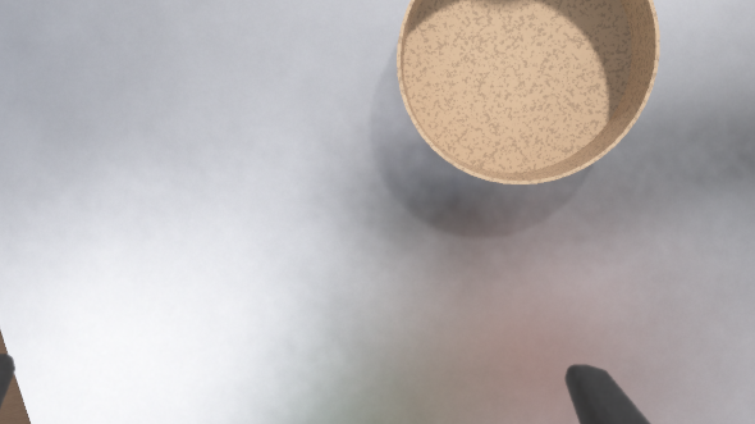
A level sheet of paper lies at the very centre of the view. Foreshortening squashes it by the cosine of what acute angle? 8°
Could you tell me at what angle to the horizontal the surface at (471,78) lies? 0°
